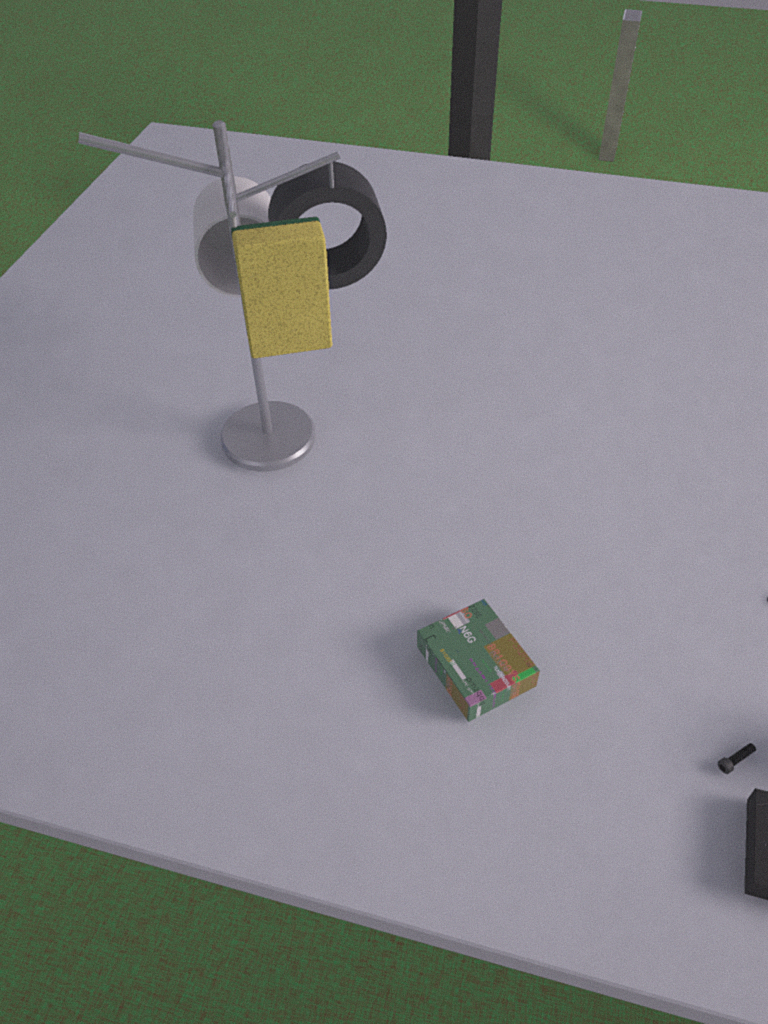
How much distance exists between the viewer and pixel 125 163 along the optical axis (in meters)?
1.427

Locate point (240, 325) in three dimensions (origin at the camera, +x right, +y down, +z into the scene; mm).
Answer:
(-185, -241, 1135)

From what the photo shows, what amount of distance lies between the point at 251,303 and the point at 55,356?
0.515 metres

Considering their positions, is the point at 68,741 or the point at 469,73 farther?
the point at 469,73

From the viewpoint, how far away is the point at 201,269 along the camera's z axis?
880 mm

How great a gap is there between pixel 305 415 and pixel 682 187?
0.756 meters

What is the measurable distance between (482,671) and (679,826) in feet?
0.643

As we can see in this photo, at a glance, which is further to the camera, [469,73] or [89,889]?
[469,73]

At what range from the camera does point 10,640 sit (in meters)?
0.820

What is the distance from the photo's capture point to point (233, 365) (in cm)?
108.2

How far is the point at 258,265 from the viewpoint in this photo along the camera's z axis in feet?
2.179

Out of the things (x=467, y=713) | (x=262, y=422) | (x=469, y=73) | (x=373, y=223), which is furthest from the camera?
(x=469, y=73)

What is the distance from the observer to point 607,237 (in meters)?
1.258

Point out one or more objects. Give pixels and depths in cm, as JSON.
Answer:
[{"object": "box", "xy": [477, 659], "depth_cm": 76.6}, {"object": "bolt", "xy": [735, 758], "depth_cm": 72.0}]

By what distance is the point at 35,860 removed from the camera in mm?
1624

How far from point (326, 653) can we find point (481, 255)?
0.677 m

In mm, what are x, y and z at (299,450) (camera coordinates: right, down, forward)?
(-92, -67, 961)

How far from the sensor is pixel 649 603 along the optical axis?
0.836m
